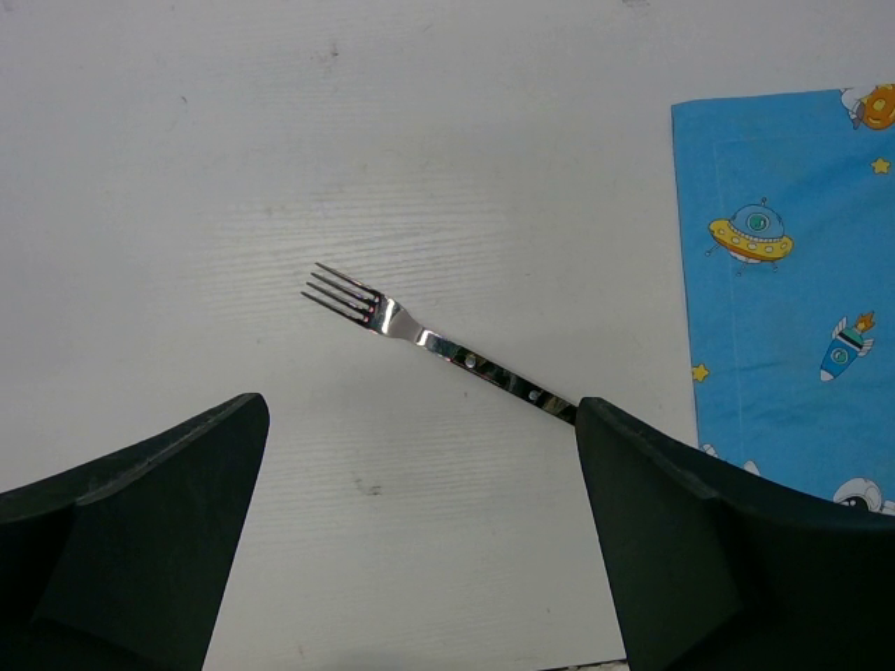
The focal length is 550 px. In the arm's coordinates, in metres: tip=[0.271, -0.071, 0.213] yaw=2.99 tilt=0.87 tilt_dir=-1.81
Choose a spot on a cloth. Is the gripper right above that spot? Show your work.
Cloth: pixel (788, 175)
Going straight down, the gripper lands at: (403, 365)
Gap right in the image ≈ 0.253 m
Gap up in the image ≈ 0.127 m
Image right, in the arm's axes = (cos(yaw), sin(yaw)) = (cos(2.99), sin(2.99)) = (-0.989, 0.151)
Image up, in the arm's axes = (-sin(yaw), cos(yaw)) = (-0.151, -0.989)
Move = gap right × image right + gap up × image up = 0.253 × (-0.989, 0.151) + 0.127 × (-0.151, -0.989) = (-0.269, -0.087) m
Target = tip + move = (0.271, -0.071) + (-0.269, -0.087) = (0.002, -0.158) m
Distance to move = √((-0.269)² + (-0.087)²) = 0.283 m
Lined up (within 0.02 m)? 0.283 ≥ 0.02, so no
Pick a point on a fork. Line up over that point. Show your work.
Fork: pixel (355, 301)
Going straight down, the gripper lands at: (403, 365)
Gap right in the image ≈ -0.030 m
Gap up in the image ≈ 0.041 m
Image right, in the arm's axes = (cos(yaw), sin(yaw)) = (cos(2.99), sin(2.99)) = (-0.989, 0.151)
Image up, in the arm's axes = (-sin(yaw), cos(yaw)) = (-0.151, -0.989)
Move = gap right × image right + gap up × image up = -0.030 × (-0.989, 0.151) + 0.041 × (-0.151, -0.989) = (0.023, -0.045) m
Target = tip + move = (0.271, -0.071) + (0.023, -0.045) = (0.294, -0.116) m
Distance to move = √(0.023² + (-0.045)²) = 0.051 m
Lined up already (within 0.02 m)? 0.051 ≥ 0.02, so no
